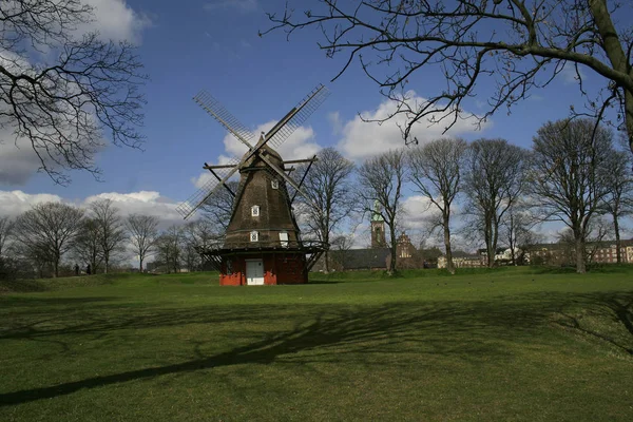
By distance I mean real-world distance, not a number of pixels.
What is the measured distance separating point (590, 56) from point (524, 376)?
17.4 ft

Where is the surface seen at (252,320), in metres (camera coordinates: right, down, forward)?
(-1.85, 3.17, 13.92)

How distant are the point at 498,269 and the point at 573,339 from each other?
40.0 metres

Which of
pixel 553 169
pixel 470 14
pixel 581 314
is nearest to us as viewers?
pixel 470 14

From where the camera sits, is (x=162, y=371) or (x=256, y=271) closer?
(x=162, y=371)

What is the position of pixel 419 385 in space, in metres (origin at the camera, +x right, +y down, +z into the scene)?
(1.59, 2.70, 7.40)

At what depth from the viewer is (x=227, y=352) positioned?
961 centimetres

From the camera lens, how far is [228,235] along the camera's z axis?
42.8 meters

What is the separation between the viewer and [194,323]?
13.3m

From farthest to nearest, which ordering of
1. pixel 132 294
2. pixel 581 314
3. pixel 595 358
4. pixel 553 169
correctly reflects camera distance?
pixel 132 294 > pixel 581 314 > pixel 595 358 > pixel 553 169

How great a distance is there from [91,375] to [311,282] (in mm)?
38429

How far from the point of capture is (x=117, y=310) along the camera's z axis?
1617cm

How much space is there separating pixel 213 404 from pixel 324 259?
52143 millimetres

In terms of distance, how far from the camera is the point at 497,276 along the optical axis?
41094 mm

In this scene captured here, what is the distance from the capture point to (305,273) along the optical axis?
42.2m

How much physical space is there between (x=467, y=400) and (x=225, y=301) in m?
15.8

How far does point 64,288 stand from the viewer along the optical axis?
40812mm

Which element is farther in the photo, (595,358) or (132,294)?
(132,294)

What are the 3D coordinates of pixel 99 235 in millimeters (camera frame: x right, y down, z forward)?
(-35214, 4027, 77812)

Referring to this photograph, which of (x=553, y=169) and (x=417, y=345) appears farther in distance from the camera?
(x=417, y=345)

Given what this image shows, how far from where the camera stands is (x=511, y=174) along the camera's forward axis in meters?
50.9

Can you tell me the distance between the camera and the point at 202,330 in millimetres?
12023

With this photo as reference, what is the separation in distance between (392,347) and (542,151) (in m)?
36.3
